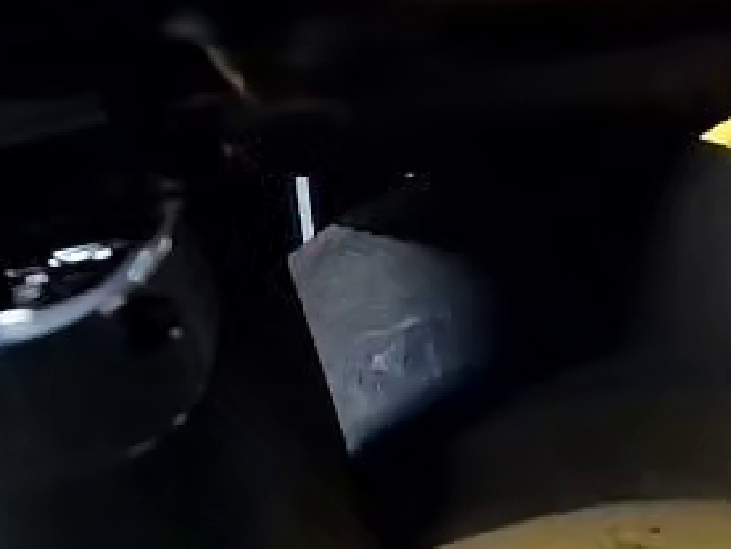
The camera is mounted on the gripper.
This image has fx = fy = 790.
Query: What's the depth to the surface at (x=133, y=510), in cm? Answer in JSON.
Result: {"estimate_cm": 6.0}
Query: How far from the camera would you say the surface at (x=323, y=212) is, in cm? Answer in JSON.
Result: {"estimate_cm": 11.3}
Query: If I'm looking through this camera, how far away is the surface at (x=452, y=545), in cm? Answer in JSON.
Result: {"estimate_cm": 8.6}
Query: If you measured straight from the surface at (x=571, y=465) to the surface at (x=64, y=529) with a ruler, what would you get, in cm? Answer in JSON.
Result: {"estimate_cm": 5.4}
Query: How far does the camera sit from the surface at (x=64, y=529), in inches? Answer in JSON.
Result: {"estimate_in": 2.3}
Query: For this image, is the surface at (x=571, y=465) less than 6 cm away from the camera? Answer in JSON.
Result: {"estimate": false}
